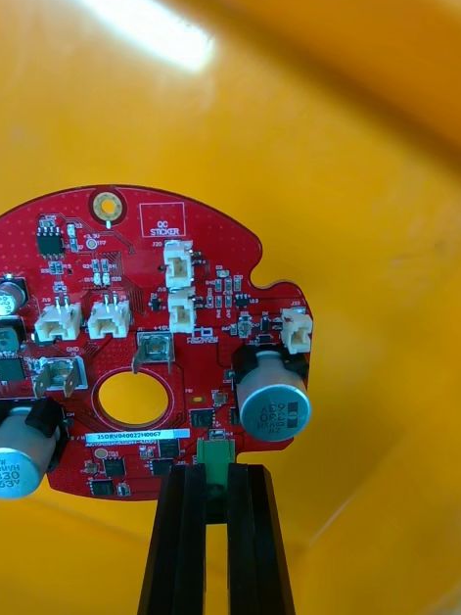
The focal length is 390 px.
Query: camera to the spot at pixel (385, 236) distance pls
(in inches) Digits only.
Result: 6.5
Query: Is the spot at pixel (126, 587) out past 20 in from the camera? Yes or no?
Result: no
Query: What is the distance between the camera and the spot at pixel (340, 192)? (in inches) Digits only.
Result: 6.2
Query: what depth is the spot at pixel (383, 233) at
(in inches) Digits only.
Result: 6.5
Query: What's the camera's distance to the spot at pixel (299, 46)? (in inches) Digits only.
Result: 5.3
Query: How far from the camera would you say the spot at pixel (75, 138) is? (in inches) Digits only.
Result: 5.9
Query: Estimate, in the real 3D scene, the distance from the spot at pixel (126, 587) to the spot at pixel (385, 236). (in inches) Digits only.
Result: 9.4
